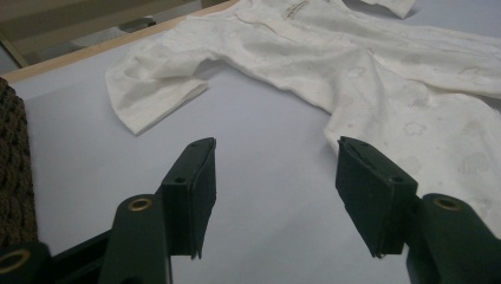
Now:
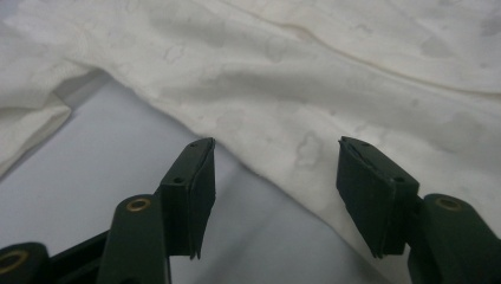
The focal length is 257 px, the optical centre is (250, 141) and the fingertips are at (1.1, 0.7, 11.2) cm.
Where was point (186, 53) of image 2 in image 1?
[268, 57]
